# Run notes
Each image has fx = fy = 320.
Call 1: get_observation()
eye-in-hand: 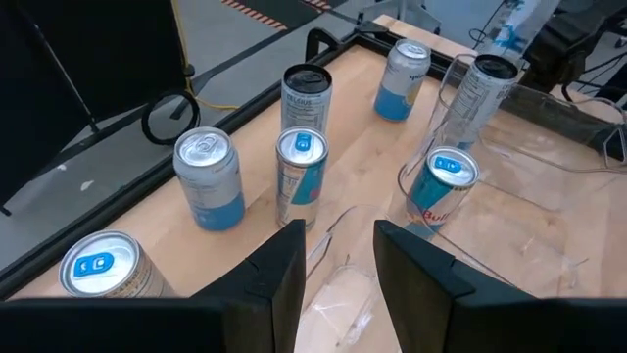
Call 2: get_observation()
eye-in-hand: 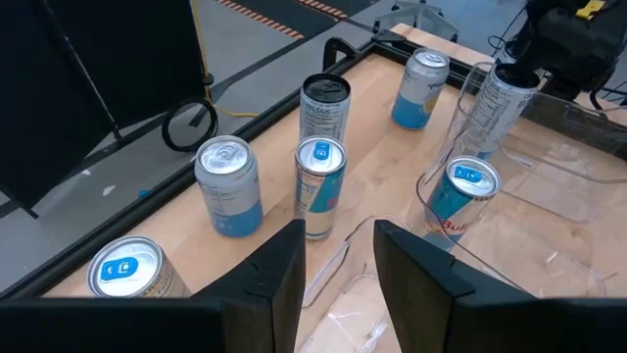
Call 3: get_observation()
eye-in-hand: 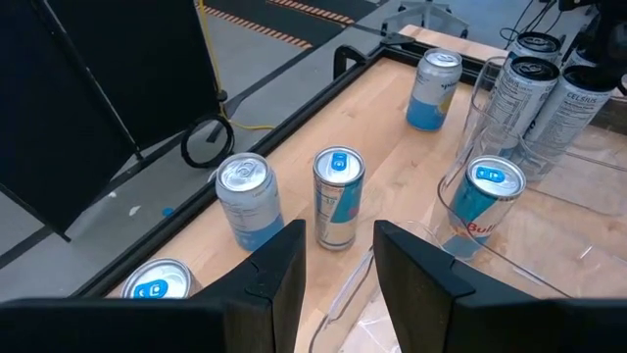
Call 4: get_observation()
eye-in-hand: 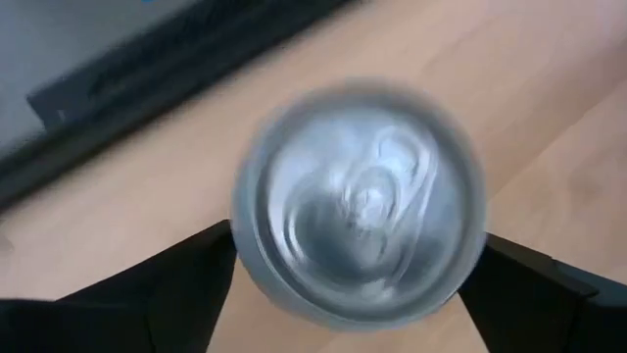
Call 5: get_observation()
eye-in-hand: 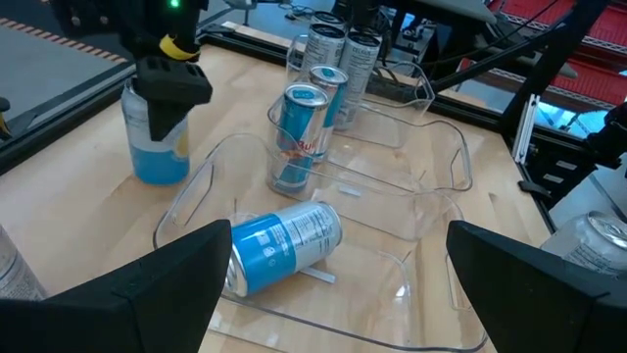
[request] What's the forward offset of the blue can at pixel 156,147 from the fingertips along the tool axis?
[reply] 24.4cm
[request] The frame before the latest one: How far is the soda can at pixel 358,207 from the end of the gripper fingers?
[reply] 4.2cm
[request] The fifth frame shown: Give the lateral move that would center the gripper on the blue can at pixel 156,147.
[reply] left: 18.8cm
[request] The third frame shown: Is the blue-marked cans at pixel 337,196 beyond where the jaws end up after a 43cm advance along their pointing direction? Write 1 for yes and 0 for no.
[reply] 0
